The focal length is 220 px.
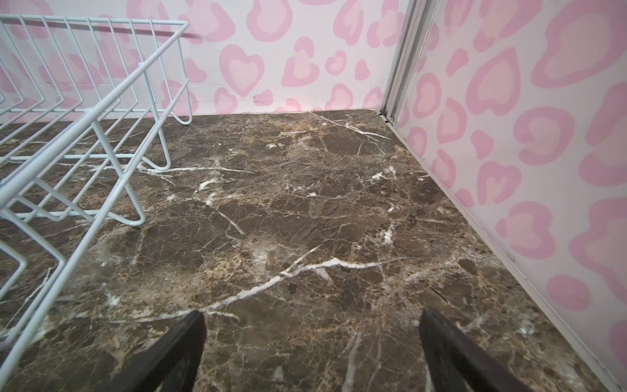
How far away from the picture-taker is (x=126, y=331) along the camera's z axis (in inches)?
6.27

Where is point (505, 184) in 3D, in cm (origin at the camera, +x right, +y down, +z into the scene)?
(25.2, -1.5, 28.4)

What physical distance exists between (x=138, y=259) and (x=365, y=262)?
0.207 metres

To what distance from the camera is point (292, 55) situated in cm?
37.9

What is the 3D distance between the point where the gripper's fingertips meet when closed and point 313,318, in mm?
89

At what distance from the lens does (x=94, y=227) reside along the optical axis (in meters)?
0.143

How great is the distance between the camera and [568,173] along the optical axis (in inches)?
8.89

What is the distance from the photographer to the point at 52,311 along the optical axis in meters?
0.165

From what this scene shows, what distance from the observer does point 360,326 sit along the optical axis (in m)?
0.172

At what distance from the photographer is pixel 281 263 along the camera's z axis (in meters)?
0.203

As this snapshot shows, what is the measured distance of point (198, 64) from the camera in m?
0.359

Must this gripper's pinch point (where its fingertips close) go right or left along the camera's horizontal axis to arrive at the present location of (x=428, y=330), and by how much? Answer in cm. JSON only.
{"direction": "right", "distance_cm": 4.6}

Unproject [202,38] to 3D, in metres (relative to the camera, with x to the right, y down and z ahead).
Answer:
(-0.168, -0.230, 0.338)

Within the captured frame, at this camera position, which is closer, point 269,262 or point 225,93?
point 269,262

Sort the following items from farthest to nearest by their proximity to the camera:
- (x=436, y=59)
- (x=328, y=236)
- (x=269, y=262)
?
(x=436, y=59) > (x=328, y=236) > (x=269, y=262)

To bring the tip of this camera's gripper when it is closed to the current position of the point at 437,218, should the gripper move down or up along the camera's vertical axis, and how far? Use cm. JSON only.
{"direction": "up", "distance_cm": 2.7}

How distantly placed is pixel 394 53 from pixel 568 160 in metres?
0.306

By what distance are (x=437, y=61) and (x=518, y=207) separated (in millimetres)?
247

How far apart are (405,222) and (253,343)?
0.610ft

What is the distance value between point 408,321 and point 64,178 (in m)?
0.364

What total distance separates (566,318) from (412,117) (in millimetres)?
343

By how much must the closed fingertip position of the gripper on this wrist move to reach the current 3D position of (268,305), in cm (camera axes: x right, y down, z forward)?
(-3.4, 3.2, 8.3)

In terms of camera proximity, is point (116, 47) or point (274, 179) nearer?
point (274, 179)

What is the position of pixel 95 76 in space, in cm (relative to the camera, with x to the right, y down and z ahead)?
(-33.3, -17.3, 33.7)

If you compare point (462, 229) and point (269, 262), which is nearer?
point (269, 262)

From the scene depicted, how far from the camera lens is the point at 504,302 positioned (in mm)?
193

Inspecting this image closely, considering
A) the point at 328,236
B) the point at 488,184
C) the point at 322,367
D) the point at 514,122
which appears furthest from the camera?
the point at 488,184
